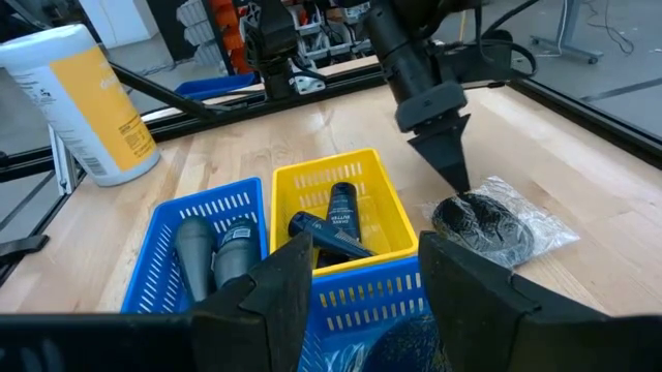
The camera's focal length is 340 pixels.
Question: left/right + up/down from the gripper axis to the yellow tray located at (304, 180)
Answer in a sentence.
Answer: Move the gripper 42 millimetres to the left and 64 millimetres down.

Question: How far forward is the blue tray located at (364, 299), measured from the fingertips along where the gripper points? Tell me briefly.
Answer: The blue tray located at (364, 299): 105 millimetres.

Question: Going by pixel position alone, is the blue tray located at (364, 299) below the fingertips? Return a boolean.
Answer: True.

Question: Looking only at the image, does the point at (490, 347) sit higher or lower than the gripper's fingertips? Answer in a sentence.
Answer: In the image, the point at (490, 347) appears lower than the gripper's fingertips.

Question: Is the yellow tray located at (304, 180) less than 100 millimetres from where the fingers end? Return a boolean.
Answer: False

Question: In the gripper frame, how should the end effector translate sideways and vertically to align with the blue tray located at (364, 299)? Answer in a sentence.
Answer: The alignment correction needed for the blue tray located at (364, 299) in the gripper frame is 12 millimetres to the right and 106 millimetres down.

